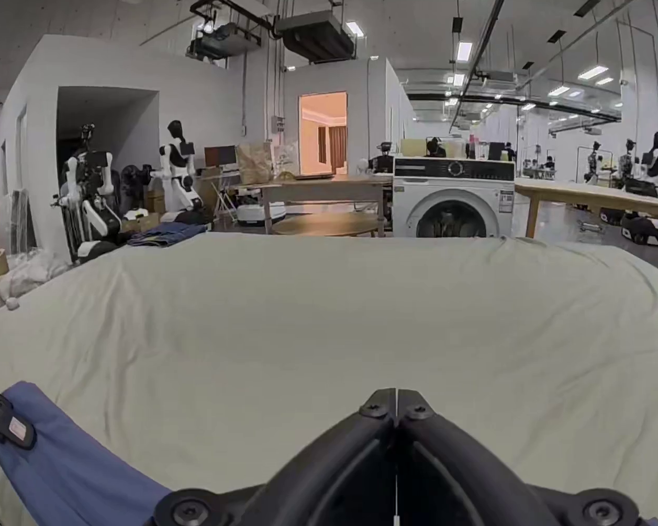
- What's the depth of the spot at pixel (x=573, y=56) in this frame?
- Around 470.7 cm.
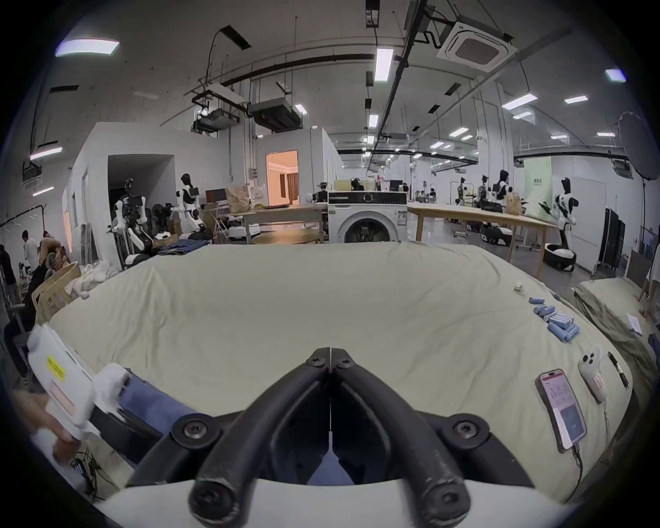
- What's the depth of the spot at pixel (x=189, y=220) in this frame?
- Around 316.8 cm.
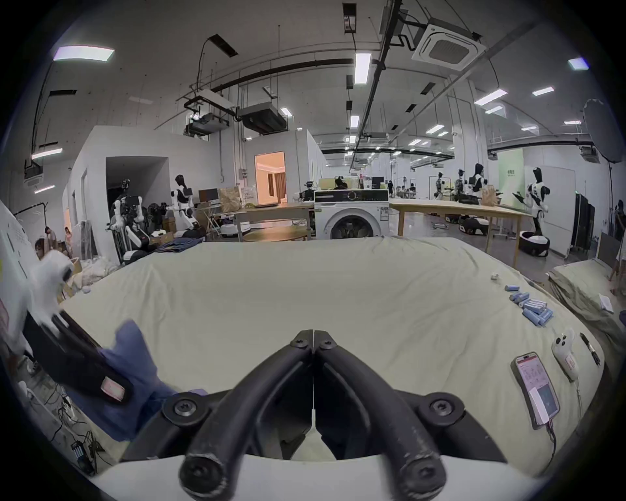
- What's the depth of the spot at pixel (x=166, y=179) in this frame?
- Around 375.7 cm.
